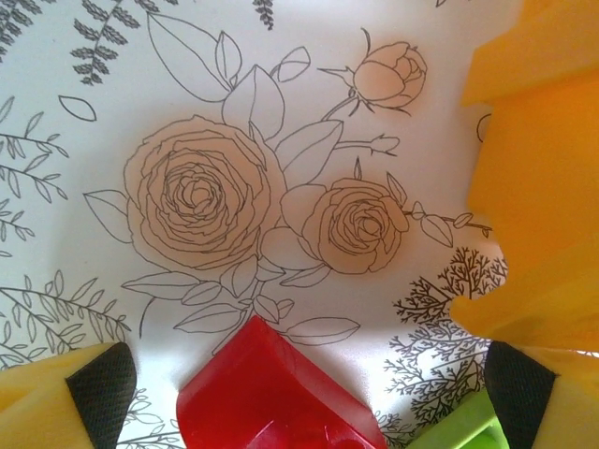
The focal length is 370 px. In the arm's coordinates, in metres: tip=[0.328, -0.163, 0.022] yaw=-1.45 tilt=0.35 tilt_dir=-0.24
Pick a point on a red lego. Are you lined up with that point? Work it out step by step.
Red lego: at (271, 397)
Spot straight below the gripper: (309, 358)
Error right in the picture ≈ -0.010 m
Error up in the picture ≈ -0.006 m
Picture right, in the arm's axes = (cos(yaw), sin(yaw)) = (cos(-1.45), sin(-1.45)) = (0.121, -0.993)
Picture up, in the arm's axes = (-sin(yaw), cos(yaw)) = (0.993, 0.121)
Move = error right × picture right + error up × picture up = -0.010 × (0.121, -0.993) + (-0.006) × (0.993, 0.121) = (-0.007, 0.009) m
New position = tip + move = (0.328, -0.163) + (-0.007, 0.009) = (0.321, -0.154) m
Length of the move = √((-0.007)² + 0.009²) = 0.011 m
Lined up (within 0.02 m)? 0.011 < 0.02, so yes
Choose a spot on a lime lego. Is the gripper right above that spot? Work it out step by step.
Lime lego: at (459, 426)
Spot straight below the gripper: (309, 358)
Error right in the picture ≈ 0.044 m
Error up in the picture ≈ -0.026 m
Picture right, in the arm's axes = (cos(yaw), sin(yaw)) = (cos(-1.45), sin(-1.45)) = (0.121, -0.993)
Picture up, in the arm's axes = (-sin(yaw), cos(yaw)) = (0.993, 0.121)
Move = error right × picture right + error up × picture up = 0.044 × (0.121, -0.993) + (-0.026) × (0.993, 0.121) = (-0.020, -0.047) m
New position = tip + move = (0.328, -0.163) + (-0.020, -0.047) = (0.308, -0.210) m
Length of the move = √((-0.020)² + (-0.047)²) = 0.051 m
Lined up (within 0.02 m)? 0.051 ≥ 0.02, so no
